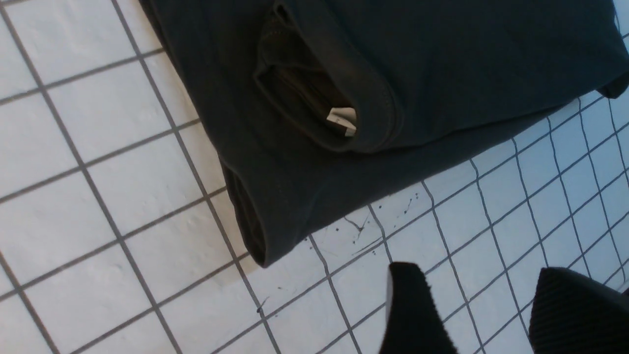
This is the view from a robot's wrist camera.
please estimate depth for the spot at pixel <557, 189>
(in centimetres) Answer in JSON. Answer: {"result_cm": 40.2}
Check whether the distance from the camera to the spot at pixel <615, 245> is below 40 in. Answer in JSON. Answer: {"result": true}
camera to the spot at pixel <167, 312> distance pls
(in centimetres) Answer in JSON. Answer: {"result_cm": 23.9}
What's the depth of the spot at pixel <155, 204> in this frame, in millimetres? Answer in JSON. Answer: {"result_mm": 236}
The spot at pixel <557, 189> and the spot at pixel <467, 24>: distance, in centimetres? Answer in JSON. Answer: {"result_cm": 19.6}
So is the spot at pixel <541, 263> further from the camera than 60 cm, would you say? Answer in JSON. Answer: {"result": false}
